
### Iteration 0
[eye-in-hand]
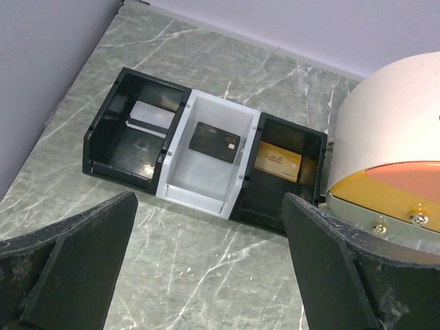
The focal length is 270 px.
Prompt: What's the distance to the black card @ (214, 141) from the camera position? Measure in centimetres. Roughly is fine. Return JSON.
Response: {"estimate_cm": 51}

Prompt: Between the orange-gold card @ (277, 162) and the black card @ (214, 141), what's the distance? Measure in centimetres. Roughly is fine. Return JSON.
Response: {"estimate_cm": 12}

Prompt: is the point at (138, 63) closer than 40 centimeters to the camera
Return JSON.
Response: {"estimate": false}


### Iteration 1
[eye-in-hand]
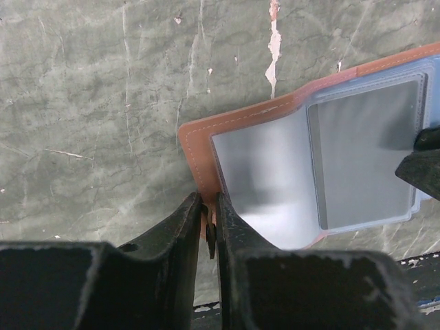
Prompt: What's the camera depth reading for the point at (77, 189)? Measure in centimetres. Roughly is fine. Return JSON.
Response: {"estimate_cm": 14}

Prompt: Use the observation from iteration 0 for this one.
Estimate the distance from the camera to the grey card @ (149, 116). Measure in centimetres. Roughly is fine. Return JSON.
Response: {"estimate_cm": 51}


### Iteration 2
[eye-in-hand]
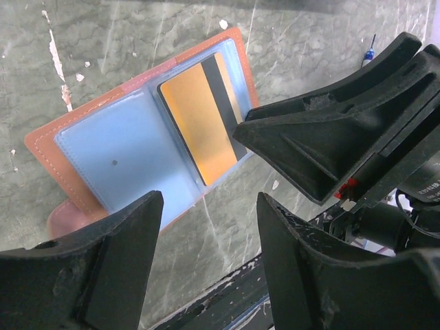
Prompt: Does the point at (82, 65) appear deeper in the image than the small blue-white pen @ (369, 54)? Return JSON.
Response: {"estimate": false}

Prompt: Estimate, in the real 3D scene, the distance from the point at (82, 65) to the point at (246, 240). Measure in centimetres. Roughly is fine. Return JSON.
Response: {"estimate_cm": 21}


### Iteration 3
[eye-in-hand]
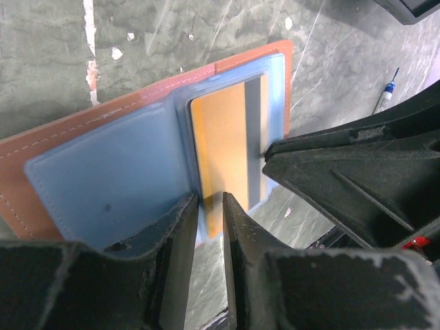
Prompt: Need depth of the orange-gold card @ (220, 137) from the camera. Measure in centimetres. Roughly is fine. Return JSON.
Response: {"estimate_cm": 14}

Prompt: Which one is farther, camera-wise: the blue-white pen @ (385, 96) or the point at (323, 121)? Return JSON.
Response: {"estimate": "blue-white pen @ (385, 96)"}

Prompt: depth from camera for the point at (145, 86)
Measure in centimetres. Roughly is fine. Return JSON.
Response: {"estimate_cm": 11}

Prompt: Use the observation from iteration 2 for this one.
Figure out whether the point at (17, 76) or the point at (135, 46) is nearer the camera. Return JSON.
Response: {"estimate": "point at (17, 76)"}

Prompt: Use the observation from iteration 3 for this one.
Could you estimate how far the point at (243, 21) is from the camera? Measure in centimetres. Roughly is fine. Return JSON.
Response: {"estimate_cm": 14}


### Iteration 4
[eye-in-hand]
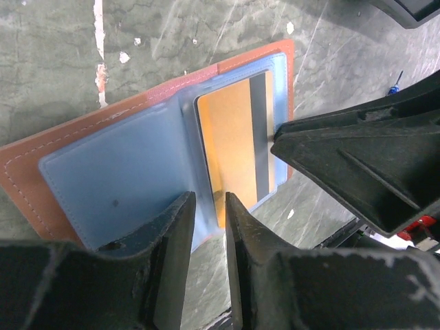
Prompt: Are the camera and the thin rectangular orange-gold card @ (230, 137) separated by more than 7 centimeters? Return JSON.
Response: {"estimate": true}

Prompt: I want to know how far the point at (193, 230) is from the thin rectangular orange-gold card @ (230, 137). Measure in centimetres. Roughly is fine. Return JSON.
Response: {"estimate_cm": 6}

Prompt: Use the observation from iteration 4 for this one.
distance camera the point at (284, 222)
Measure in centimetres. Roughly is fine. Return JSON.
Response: {"estimate_cm": 25}

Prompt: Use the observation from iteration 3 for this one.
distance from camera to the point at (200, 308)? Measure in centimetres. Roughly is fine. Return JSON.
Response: {"estimate_cm": 20}

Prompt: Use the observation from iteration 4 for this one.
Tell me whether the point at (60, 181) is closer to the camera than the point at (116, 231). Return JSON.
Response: {"estimate": true}

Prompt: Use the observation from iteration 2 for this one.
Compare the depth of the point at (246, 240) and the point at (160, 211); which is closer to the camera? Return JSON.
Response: {"estimate": "point at (160, 211)"}

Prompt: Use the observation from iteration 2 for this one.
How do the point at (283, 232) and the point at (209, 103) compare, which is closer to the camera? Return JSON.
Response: {"estimate": "point at (283, 232)"}

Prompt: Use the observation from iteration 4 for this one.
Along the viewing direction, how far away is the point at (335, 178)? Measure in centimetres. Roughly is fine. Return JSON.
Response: {"estimate_cm": 15}

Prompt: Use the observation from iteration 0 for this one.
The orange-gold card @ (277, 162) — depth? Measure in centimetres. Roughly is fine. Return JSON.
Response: {"estimate_cm": 51}

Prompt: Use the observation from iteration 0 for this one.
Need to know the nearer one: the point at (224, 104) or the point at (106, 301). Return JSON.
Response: {"estimate": "point at (106, 301)"}

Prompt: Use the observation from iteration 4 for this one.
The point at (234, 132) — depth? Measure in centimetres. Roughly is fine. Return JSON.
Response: {"estimate_cm": 15}

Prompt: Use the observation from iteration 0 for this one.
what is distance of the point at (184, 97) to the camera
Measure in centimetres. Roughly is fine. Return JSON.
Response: {"estimate_cm": 45}

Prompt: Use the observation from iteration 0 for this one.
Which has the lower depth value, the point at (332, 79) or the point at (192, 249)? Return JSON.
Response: {"estimate": "point at (192, 249)"}

